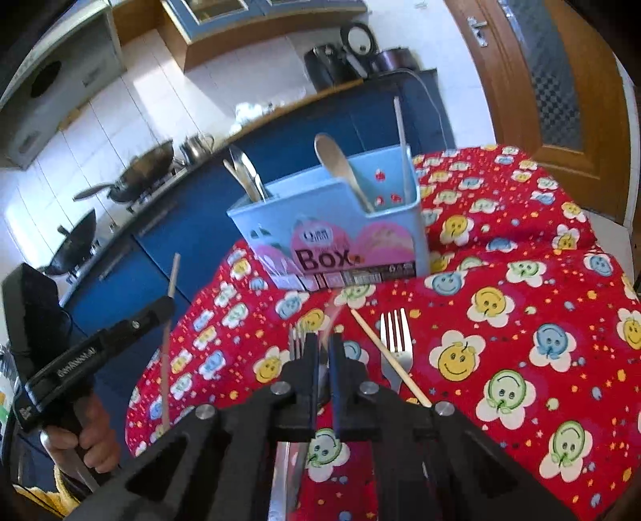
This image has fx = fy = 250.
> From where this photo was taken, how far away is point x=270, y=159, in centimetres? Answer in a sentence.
From the lens, point x=270, y=159 is about 70.3 cm away.
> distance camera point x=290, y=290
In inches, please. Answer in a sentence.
Relative to the camera, point x=290, y=290 sits at a depth of 11.3 in.
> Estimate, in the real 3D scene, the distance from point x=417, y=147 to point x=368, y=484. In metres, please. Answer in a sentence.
distance from point x=417, y=147 to point x=368, y=484 is roughly 1.293 m
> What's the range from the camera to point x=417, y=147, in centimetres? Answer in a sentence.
Point x=417, y=147 lies at roughly 103.6 cm from the camera.
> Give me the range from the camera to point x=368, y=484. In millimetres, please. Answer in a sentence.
The camera sees point x=368, y=484 at a depth of 106 mm.
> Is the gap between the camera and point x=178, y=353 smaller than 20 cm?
No
